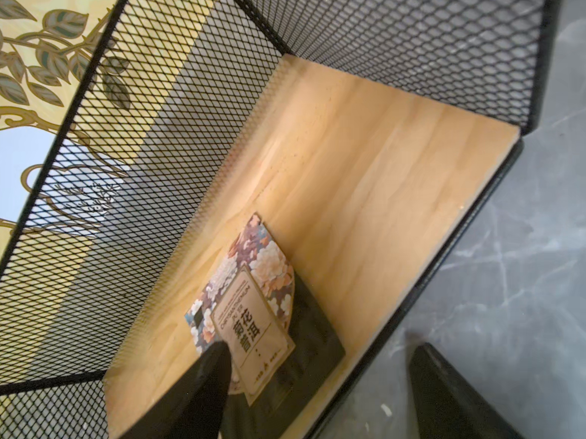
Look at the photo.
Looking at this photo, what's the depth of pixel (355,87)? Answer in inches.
It's about 5.0 inches away.
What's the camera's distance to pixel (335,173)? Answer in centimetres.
Roughly 11.8 centimetres from the viewpoint.
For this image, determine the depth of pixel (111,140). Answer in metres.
I'd say 0.359 metres.
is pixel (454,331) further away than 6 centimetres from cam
Yep
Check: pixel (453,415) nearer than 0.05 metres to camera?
Nope
